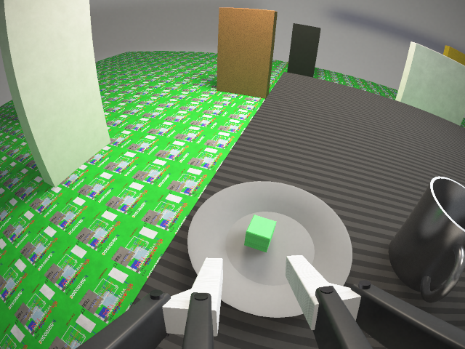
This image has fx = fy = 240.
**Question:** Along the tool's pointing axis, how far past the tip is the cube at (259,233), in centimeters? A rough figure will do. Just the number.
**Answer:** 9

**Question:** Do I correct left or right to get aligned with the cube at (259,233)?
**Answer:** right

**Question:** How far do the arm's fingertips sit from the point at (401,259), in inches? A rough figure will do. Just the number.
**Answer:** 7

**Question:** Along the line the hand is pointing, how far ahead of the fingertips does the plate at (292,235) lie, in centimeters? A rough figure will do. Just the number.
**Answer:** 12

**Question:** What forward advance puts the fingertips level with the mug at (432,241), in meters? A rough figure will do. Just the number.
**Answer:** 0.04

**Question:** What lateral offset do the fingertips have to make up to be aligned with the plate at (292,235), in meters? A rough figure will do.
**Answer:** right: 0.05

